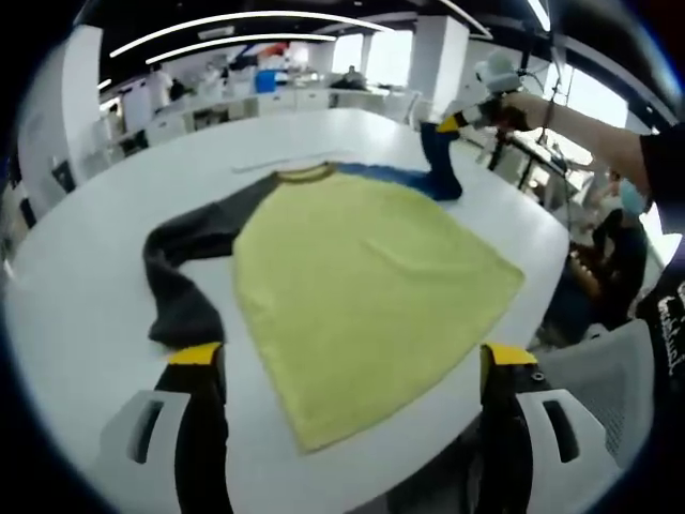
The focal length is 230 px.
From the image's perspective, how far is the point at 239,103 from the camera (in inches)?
121.65

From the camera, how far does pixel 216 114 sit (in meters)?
3.10

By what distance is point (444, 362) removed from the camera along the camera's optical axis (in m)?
0.19

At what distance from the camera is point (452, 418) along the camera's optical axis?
0.497ft

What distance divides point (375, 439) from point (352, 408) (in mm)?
35

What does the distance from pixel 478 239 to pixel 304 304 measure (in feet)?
0.96

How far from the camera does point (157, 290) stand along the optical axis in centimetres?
19.3

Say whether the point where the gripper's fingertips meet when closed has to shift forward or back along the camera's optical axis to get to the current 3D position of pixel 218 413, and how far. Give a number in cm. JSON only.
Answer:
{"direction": "back", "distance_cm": 6.8}

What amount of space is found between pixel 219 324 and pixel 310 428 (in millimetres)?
130

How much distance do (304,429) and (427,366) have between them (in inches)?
4.95

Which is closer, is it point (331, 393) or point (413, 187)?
point (331, 393)

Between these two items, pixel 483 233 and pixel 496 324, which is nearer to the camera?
pixel 496 324

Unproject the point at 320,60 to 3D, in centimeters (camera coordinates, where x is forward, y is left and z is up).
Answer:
(411.2, 73.7, 474.1)

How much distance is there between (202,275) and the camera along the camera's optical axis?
23.7cm

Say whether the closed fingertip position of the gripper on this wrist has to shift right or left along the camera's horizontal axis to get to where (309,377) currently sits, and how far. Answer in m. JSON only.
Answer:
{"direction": "left", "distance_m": 0.033}

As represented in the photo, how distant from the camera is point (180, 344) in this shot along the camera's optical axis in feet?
0.54

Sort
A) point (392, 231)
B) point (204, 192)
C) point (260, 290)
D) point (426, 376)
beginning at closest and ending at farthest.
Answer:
1. point (426, 376)
2. point (260, 290)
3. point (392, 231)
4. point (204, 192)

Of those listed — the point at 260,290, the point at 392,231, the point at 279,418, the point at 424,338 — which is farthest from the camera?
the point at 392,231

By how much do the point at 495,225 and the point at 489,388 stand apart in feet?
1.31

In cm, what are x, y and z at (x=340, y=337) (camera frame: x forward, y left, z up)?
(20.5, 0.9, -8.1)

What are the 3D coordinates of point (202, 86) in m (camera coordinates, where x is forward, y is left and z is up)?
(1.297, 1.322, 1.489)

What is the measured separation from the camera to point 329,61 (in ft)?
13.65

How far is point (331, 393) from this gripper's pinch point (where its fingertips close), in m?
0.08

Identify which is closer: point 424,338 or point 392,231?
point 424,338

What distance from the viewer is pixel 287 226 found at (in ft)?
1.02

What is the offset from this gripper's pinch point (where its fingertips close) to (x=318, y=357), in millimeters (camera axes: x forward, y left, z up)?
(65, 26, -44)

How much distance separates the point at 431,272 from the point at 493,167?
869mm
